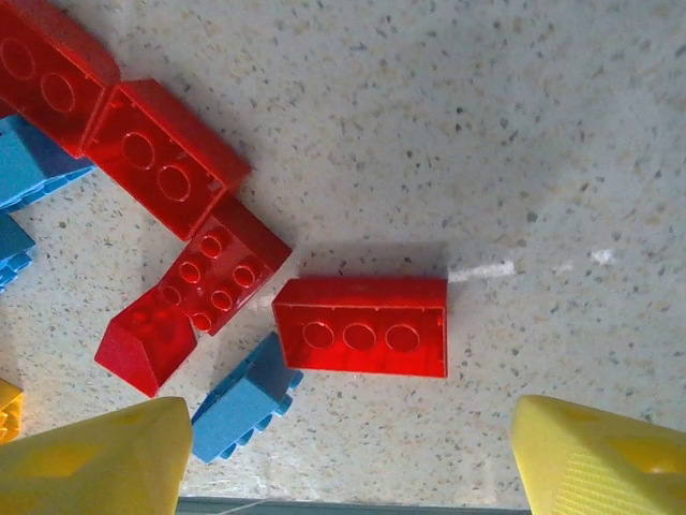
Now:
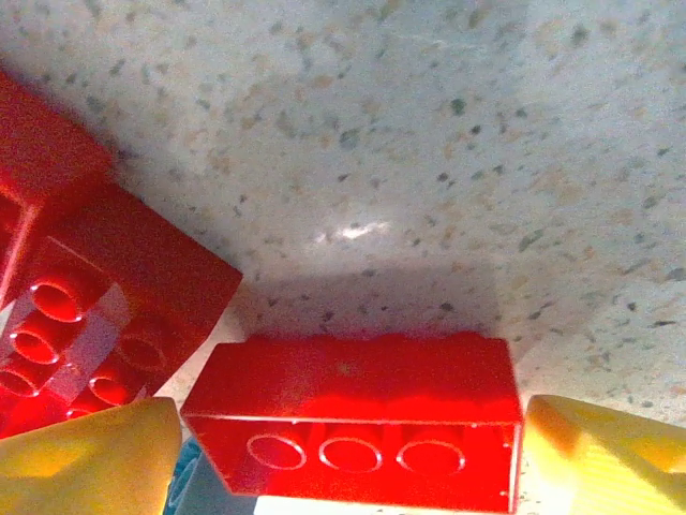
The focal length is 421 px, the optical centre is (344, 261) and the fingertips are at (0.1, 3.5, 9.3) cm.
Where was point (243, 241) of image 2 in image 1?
[303, 217]
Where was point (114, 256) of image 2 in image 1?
[238, 226]
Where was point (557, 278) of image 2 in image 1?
[462, 243]
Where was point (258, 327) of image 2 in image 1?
[304, 270]
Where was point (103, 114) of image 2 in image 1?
[244, 148]
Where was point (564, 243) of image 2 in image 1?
[463, 223]
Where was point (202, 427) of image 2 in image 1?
[281, 314]
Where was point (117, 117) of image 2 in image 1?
[251, 150]
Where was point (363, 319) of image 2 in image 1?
[362, 266]
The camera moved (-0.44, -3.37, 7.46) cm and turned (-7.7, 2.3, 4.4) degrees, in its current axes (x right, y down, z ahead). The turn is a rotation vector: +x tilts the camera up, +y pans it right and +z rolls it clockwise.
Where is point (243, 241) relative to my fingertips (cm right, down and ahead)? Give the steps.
Same point in image 1: (303, 217)
Lens distortion: small
Corrected for the turn = (303, 217) rotated by (7.7, -2.3, -4.4) degrees = (279, 162)
Parallax in y = 162 - 241 = -79 px
Pixels from centre = 162 - 261 = -99 px
Depth = (focal length * move down - pixels from centre * move ahead) / parallax = (421 * (-3.37) - (-99) * 7.46) / (-79) = (-1418.77 - (-738.54)) / (-79) = -680.23 / (-79) = 8.6 cm
Right of the camera = (x - centre x) * depth / focal length = (243 - 344) * 8.6 / 421 = -2.1 cm
Down from the camera = (y - centre y) * depth / focal length = (241 - 261) * 8.6 / 421 = -0.4 cm
Offset = (right, down, depth) - fingertips = (-2.1, -0.4, 8.6) - (0.1, 3.5, 9.3) = (-2.2, -3.9, -0.7) cm
Between the fingers? no
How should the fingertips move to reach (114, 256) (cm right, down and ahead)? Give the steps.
Same point in image 1: (238, 226)
Lens distortion: small
Corrected for the turn = (238, 226) rotated by (7.7, -2.3, -4.4) degrees = (213, 177)
Parallax in x = 213 - 114 = 99 px
Pixels from centre = 213 - 344 = -131 px
Depth = (focal length * move right - pixels from centre * move ahead) / parallax = (421 * (-0.44) - (-131) * 7.46) / 99 = (-185.24 - (-977.26)) / 99 = 792.02 / 99 = 8.0 cm
Right of the camera = (x - centre x) * depth / focal length = (114 - 344) * 8.0 / 421 = -4.4 cm
Down from the camera = (y - centre y) * depth / focal length = (256 - 261) * 8.0 / 421 = -0.1 cm
Offset = (right, down, depth) - fingertips = (-4.4, -0.1, 8.0) - (0.1, 3.5, 9.3) = (-4.5, -3.6, -1.3) cm
Between the fingers? no
